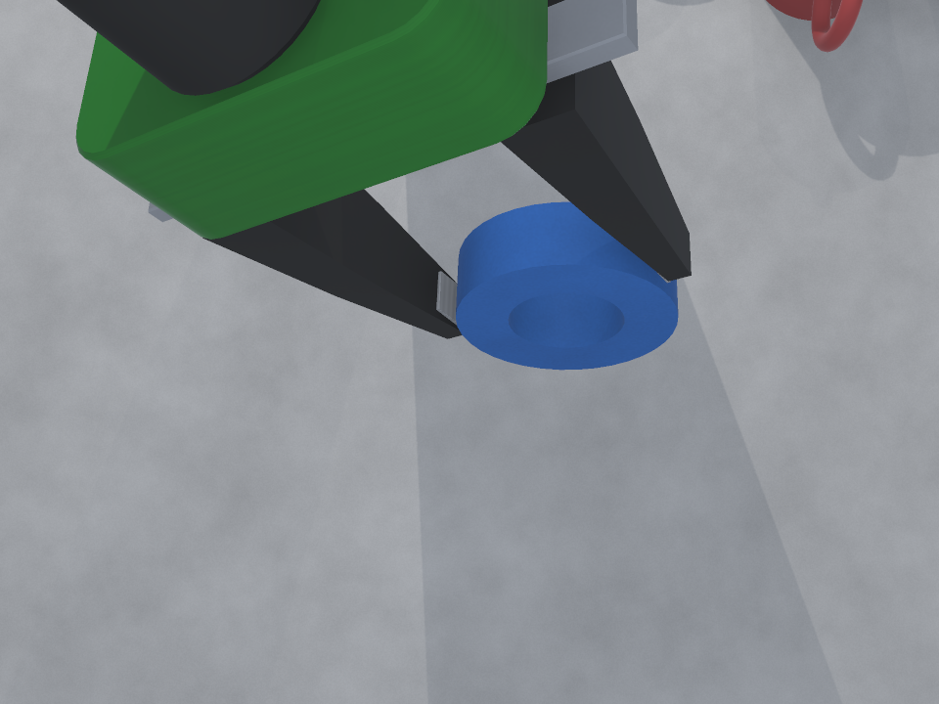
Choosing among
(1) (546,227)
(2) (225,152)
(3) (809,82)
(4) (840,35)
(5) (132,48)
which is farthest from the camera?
(3) (809,82)

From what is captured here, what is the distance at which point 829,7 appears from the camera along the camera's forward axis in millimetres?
688

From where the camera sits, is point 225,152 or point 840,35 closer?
point 225,152

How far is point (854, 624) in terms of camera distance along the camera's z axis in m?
0.677

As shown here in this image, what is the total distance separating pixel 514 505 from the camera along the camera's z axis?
26.98 inches

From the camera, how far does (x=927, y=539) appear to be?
68.2 centimetres

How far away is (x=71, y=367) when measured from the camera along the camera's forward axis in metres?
0.695

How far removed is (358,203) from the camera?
33.4 centimetres

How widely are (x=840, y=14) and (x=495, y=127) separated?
1.442 feet

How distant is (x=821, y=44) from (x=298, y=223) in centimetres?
44.2

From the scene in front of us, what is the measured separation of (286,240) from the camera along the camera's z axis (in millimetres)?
308

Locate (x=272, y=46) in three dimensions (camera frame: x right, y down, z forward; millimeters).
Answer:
(-37, -57, 238)

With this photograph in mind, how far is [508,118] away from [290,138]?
44mm

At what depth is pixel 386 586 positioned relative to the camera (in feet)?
2.232

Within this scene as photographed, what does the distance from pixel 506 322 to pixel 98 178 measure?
1.390 feet

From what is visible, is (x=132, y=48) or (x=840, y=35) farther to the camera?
(x=840, y=35)

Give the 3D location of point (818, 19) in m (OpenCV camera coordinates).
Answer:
(0.187, -0.179, 0.686)

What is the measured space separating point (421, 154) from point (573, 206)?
0.082m

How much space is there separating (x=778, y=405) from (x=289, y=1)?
19.94 inches

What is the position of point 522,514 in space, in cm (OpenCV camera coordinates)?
(2.9, 8.7, 68.5)

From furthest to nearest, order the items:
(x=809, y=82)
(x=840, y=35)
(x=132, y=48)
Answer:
1. (x=809, y=82)
2. (x=840, y=35)
3. (x=132, y=48)

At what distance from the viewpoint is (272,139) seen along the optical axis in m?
0.257
